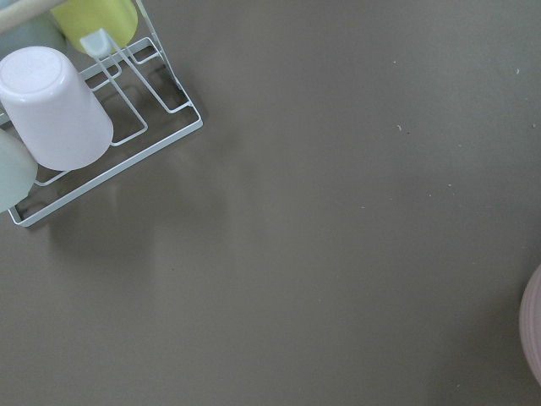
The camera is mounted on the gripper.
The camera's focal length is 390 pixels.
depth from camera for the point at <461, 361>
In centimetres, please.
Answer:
38.4
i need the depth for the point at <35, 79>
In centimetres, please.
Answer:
28.8
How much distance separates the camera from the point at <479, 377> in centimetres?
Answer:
37.9
